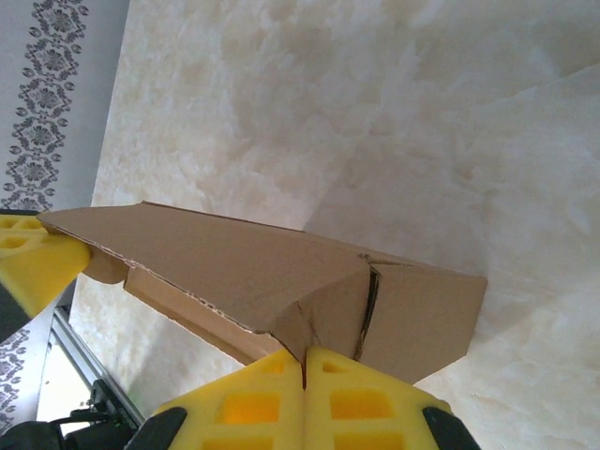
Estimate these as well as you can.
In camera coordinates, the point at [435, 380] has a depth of 0.245 meters.
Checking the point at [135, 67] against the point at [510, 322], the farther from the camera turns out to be the point at [135, 67].
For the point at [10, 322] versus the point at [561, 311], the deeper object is the point at [561, 311].
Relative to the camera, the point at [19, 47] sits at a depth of 0.536 meters.
